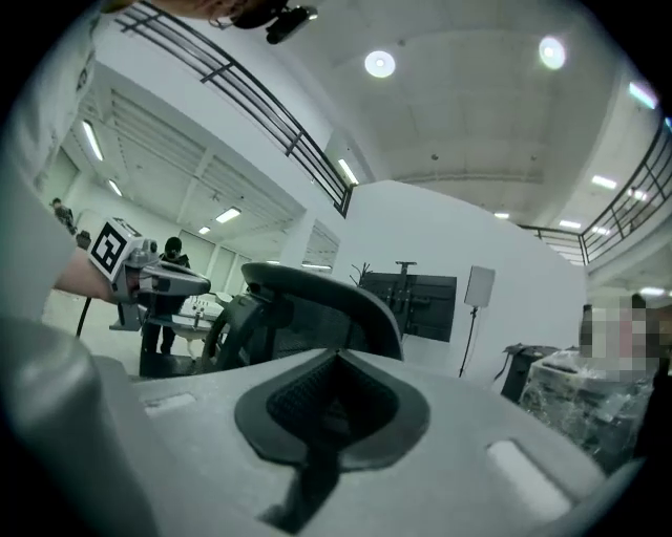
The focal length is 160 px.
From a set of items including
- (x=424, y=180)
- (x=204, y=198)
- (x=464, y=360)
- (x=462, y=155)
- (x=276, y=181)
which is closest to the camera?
(x=464, y=360)

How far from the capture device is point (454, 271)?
1698mm

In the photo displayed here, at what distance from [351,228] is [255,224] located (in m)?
2.371

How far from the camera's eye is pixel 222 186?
84.54 inches

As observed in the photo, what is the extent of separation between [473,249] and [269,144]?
282.0 centimetres

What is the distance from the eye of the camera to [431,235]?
2.005m

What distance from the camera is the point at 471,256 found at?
163.9 cm

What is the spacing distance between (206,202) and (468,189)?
777.0 centimetres

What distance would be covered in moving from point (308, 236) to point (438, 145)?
4949 mm

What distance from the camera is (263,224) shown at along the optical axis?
3.487 m

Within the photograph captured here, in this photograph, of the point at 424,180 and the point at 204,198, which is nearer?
the point at 204,198

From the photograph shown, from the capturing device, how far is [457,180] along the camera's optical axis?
4.250m

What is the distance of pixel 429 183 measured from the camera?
4.822 m

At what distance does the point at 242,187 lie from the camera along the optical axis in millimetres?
2176

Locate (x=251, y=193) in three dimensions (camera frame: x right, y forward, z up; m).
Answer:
(-1.456, 2.331, 1.257)

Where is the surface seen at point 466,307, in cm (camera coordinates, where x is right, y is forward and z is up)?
(143.9, 146.2, -44.6)

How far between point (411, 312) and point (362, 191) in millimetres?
2485

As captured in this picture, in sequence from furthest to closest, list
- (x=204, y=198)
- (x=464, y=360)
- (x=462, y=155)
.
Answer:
(x=462, y=155) > (x=204, y=198) > (x=464, y=360)

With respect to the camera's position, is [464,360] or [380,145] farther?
[380,145]

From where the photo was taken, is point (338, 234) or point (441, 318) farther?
point (338, 234)

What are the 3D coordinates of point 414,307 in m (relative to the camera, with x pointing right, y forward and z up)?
(0.830, 1.605, -0.435)

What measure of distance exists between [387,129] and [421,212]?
142.99 inches

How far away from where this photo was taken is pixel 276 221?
324.6 cm
